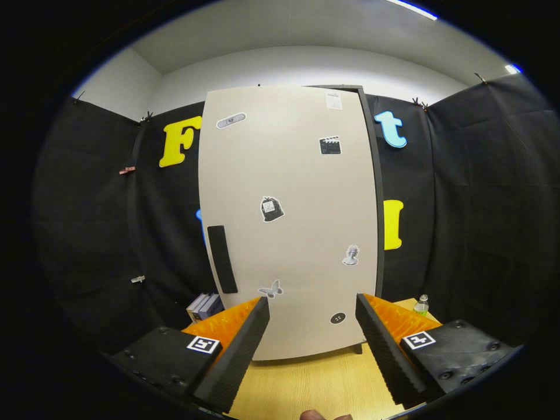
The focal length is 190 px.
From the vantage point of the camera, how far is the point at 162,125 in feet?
2.955

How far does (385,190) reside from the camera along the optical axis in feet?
3.008

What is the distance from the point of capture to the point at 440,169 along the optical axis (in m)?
0.836

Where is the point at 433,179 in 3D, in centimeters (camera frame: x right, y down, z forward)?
(91.4, -23.1, 87.5)

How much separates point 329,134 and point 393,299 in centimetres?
119.3

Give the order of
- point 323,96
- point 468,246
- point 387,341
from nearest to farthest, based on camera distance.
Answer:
point 387,341 < point 323,96 < point 468,246

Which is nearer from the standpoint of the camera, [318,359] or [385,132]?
[318,359]

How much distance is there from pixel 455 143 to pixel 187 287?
5.809 feet

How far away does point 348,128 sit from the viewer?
36.1 centimetres

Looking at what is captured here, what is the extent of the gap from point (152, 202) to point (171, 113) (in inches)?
24.60

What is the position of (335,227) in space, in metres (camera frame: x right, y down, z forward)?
(0.108, 0.039, 0.363)

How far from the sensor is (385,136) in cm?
89.2

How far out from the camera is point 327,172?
0.357 metres

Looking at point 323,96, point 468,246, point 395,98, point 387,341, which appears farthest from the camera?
point 395,98

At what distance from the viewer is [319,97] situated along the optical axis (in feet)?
1.143

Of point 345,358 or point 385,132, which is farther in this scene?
point 385,132

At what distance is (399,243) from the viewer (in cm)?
91.6

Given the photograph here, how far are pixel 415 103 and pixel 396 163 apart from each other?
22.61 inches

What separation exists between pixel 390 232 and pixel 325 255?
29.90 inches

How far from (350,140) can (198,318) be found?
0.763 m

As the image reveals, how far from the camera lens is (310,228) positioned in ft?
1.167

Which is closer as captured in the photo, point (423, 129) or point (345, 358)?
point (345, 358)

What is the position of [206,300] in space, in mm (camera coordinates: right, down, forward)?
(-293, 384, 614)
